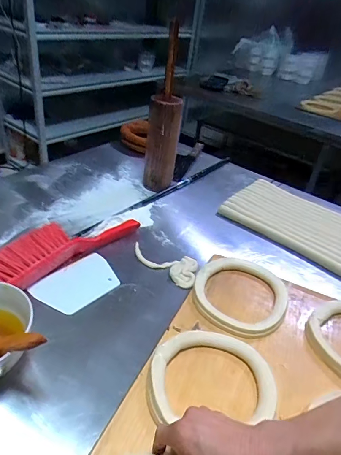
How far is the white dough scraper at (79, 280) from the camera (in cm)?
61.1
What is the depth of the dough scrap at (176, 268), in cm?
67.2
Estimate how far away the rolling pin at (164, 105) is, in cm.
83.0
